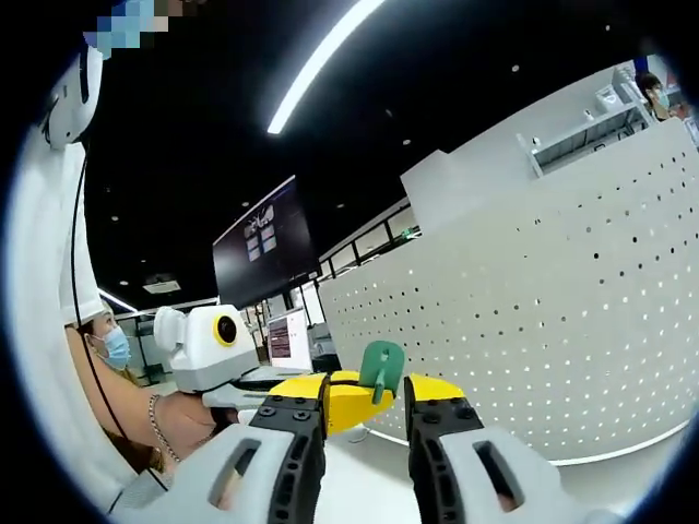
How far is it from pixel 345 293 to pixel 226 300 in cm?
71.5

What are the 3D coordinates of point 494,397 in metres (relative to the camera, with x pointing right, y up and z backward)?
(0.170, -0.168, -0.229)

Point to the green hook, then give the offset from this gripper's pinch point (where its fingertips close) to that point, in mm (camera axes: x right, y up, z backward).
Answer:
(381, 368), offset (0, -4, 0)

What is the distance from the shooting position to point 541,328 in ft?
0.610

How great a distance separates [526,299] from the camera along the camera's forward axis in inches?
7.80

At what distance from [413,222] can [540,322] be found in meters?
3.728

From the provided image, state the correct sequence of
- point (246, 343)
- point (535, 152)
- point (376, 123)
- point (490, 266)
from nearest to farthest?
point (246, 343), point (490, 266), point (535, 152), point (376, 123)

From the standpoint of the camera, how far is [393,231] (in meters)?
4.113

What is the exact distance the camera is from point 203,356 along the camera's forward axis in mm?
129

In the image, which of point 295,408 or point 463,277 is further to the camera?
point 463,277

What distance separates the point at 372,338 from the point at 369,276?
113 millimetres

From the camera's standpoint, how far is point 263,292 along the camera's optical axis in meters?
0.767

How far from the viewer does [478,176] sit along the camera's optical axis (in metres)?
2.378

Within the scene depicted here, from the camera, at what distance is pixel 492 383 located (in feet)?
0.764

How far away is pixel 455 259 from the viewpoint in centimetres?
26.1

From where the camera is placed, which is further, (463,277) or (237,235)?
(237,235)

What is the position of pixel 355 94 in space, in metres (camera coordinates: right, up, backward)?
(-0.073, 1.754, -1.850)

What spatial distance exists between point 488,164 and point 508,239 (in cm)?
273.3
